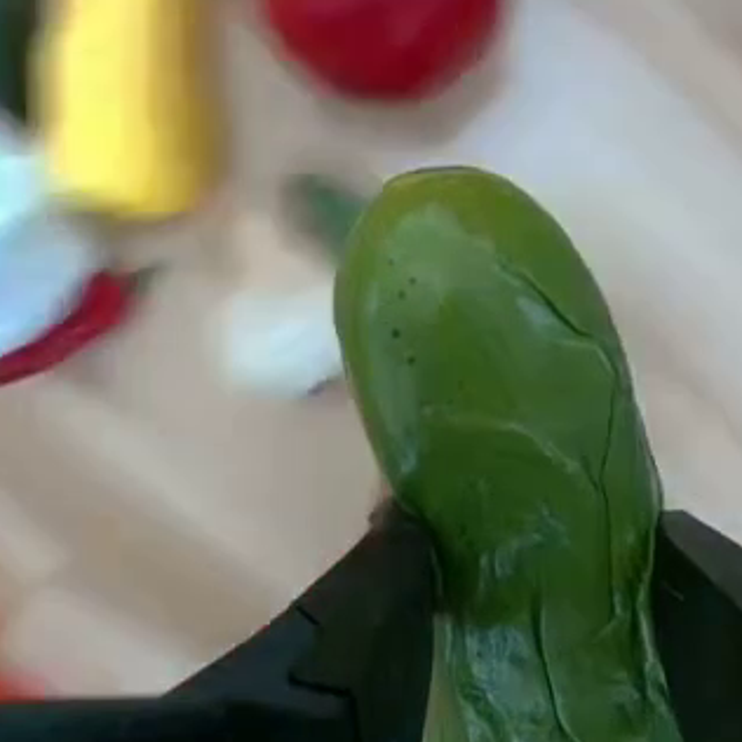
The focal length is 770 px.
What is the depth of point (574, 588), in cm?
9.6
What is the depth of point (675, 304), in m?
0.241
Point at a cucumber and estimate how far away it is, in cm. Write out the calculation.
Pixel: (487, 365)
Opposite edges: (427, 528), (655, 480)
Apparent size = √((655 − 427)² + (528 − 480)²) = 233 px
Real size ≈ 3.0 cm
Depth = focal length × real size / apparent size = 770 × 3.0 / 233 = 9.9 cm
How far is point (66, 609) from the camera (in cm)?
26.4
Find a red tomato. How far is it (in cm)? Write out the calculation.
Pixel: (388, 41)
Opposite edges: (282, 43), (487, 43)
Apparent size = 487 − 282 = 205 px
Real size ≈ 5.4 cm
Depth = focal length × real size / apparent size = 770 × 5.4 / 205 = 20.3 cm
